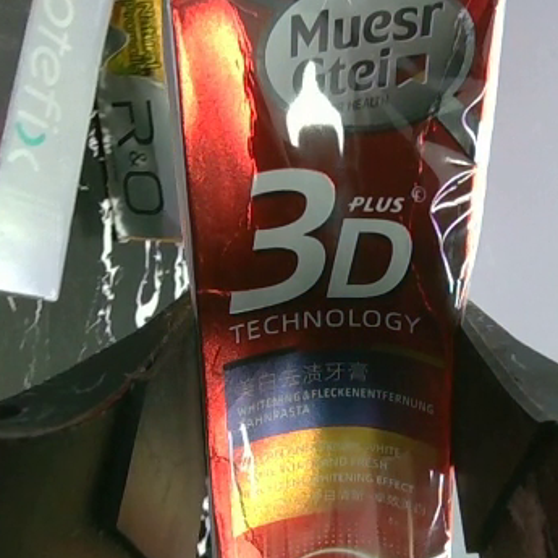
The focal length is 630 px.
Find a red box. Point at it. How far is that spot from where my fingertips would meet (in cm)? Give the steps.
Where the fingertips would meet: at (335, 304), depth ≈ 14.9 cm
Red box: at (333, 201), depth ≈ 10.3 cm
Ahead = object depth − fingertip depth = 10.3 − 14.9 = -4.6 cm
Right of the fingertips ≈ 0.0 cm
Down from the fingertips ≈ -2.3 cm
Distance = √(ahead² + right² + down²) = √((-4.6)² + 0.0² + (-2.3)²) = 5.1 cm
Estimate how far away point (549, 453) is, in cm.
6.6
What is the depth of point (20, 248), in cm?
24.6
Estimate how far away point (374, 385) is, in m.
0.113
